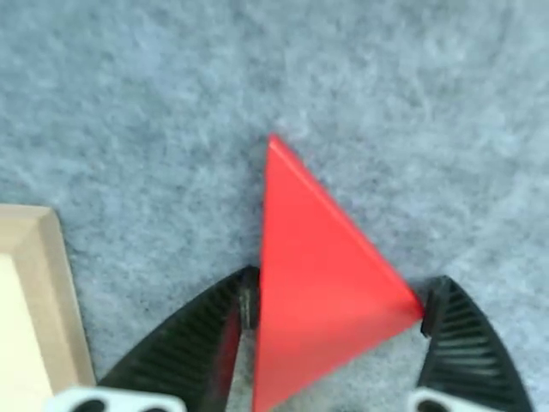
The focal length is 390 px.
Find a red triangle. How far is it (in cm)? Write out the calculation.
Position in the image: (334, 300)
Edges: (261, 273), (403, 281)
Apparent size = √((403 - 261)² + (281 - 273)²) = 142 px
Real size ≈ 4.0 cm
Distance = focal length · real size / apparent size = 390 · 4.0 / 142 = 11.0 cm
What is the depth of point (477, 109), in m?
0.093
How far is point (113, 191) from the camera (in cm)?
10.6
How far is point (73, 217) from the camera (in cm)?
10.9
